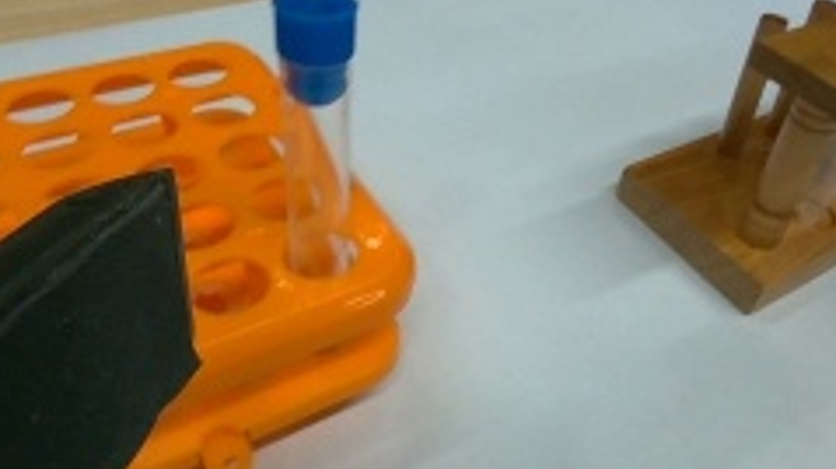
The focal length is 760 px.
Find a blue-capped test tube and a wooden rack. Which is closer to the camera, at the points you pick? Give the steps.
Blue-capped test tube: at (313, 8), depth ≈ 14.4 cm
Wooden rack: at (711, 194), depth ≈ 27.5 cm
Compare the depths: 14.4 < 27.5
Answer: blue-capped test tube
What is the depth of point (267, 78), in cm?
24.1
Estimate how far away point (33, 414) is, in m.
0.06
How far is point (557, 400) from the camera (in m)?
0.22
